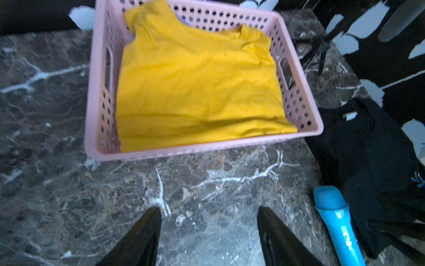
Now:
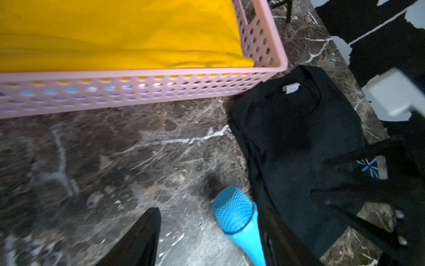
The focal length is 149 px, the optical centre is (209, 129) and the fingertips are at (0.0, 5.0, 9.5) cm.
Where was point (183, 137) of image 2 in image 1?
[236, 177]
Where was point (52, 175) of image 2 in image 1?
[156, 200]
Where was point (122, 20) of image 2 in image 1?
[204, 97]
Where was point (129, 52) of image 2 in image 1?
[217, 128]
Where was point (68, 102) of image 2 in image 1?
[172, 153]
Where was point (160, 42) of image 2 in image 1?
[229, 113]
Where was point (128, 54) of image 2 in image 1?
[217, 130]
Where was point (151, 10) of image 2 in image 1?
[222, 88]
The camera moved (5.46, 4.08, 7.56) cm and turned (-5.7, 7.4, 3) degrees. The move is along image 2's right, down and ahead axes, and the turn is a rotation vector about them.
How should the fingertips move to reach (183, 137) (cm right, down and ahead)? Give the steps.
Match in image 1: (236, 177)
Lens distortion: small
Corrected for the turn = (236, 177) rotated by (5.7, -7.4, -3) degrees = (218, 160)
Parallax in x = 218 - 183 = 35 px
Pixels from centre = 218 - 209 = 9 px
Depth = (focal length * move right - pixels from centre * move ahead) / parallax = (149 * 5.46 - 9 * 7.56) / 35 = (813.54 - 68.04) / 35 = 745.5 / 35 = 21.3 cm
Right of the camera = (x - centre x) * depth / focal length = (183 - 209) * 21.3 / 149 = -3.7 cm
Down from the camera = (y - centre y) * depth / focal length = (137 - 129) * 21.3 / 149 = 1.1 cm
Offset = (right, down, depth) - fingertips = (-3.7, 1.1, 21.3) - (0.0, 5.0, 9.5) = (-3.7, -3.9, 11.8) cm
Between the fingers? no
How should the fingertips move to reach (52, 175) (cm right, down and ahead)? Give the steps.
Match in image 1: (156, 200)
Lens distortion: small
Corrected for the turn = (156, 200) rotated by (5.7, -7.4, -3) degrees = (140, 189)
Parallax in x = 140 - 52 = 88 px
Pixels from centre = 140 - 209 = -69 px
Depth = (focal length * move right - pixels from centre * move ahead) / parallax = (149 * 5.46 - (-69) * 7.56) / 88 = (813.54 - (-521.64)) / 88 = 1335.18 / 88 = 15.2 cm
Right of the camera ≈ -16.0 cm
Down from the camera ≈ 4.4 cm
Offset = (right, down, depth) - fingertips = (-16.0, 4.4, 15.2) - (0.0, 5.0, 9.5) = (-16.0, -0.6, 5.7) cm
Between the fingers? no
